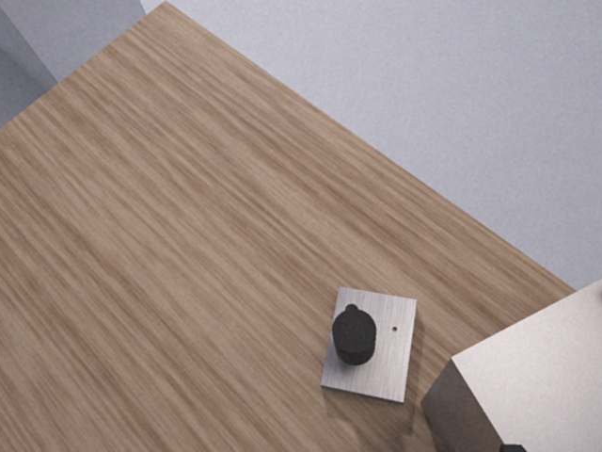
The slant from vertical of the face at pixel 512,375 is 90 deg.
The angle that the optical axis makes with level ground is 64 deg.
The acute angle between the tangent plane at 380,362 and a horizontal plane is 0 deg.
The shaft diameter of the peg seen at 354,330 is 3.6 centimetres.
